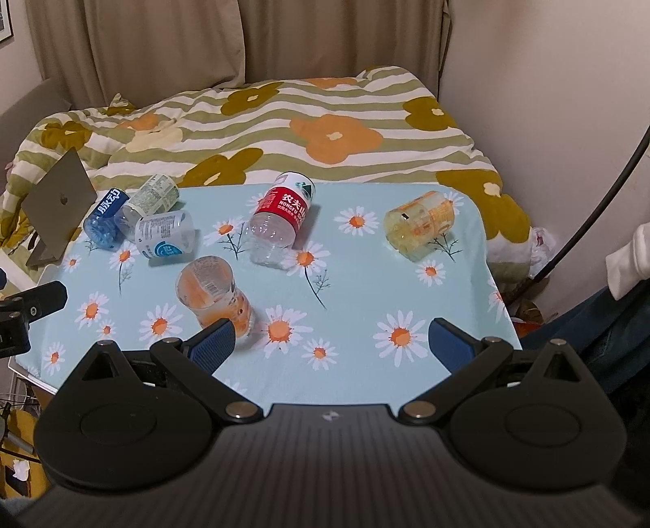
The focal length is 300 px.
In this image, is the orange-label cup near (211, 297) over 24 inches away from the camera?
no
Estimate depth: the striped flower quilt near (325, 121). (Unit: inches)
37.0 inches
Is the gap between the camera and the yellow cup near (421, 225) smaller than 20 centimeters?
no
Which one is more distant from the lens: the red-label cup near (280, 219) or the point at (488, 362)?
the red-label cup near (280, 219)
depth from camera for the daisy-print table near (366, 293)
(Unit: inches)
13.9 inches
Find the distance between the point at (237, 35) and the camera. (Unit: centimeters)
100.6 centimeters
